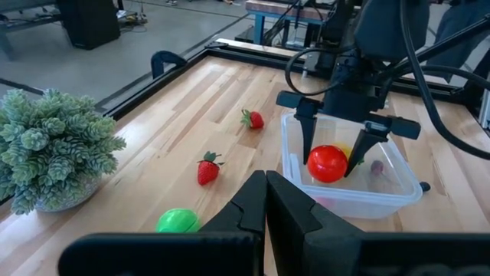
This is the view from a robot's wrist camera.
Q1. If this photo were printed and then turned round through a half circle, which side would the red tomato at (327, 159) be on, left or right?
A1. Left

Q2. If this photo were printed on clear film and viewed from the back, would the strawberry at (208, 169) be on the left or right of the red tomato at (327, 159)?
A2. Right

